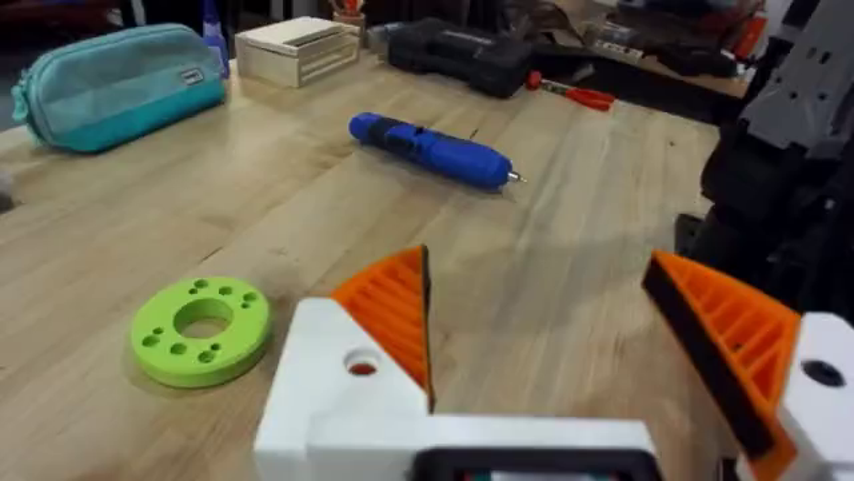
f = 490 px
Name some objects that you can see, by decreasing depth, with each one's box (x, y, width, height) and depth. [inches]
red screwdriver: [526, 71, 89, 41]; 33.8 in
black plastic case: [388, 19, 144, 79]; 31.1 in
white wooden box: [235, 17, 125, 70]; 27.7 in
blue glue bottle: [203, 0, 27, 79]; 27.2 in
blue electric screwdriver: [350, 112, 176, 78]; 21.5 in
teal pencil case: [12, 24, 214, 128]; 20.2 in
green round disc: [131, 278, 139, 109]; 12.1 in

